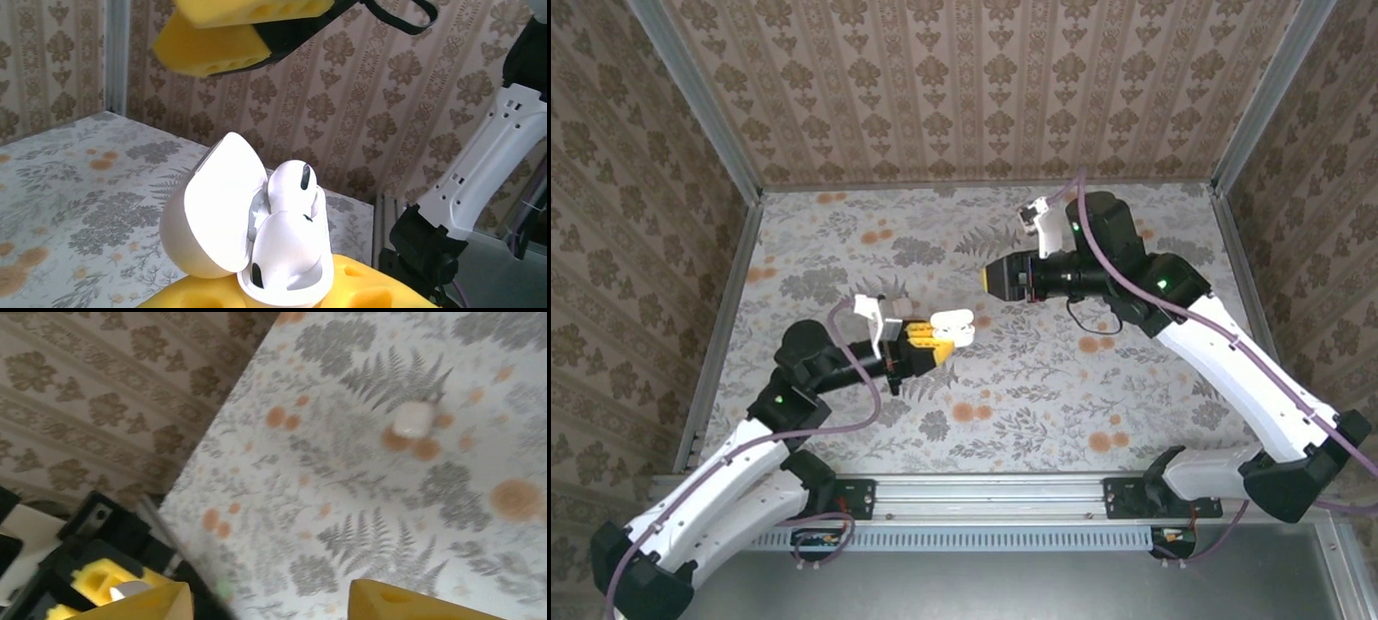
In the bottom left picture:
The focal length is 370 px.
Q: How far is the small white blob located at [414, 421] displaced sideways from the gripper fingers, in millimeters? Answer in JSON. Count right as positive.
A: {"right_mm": 177}
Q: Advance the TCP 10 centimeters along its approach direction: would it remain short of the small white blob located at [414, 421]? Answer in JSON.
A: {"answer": true}
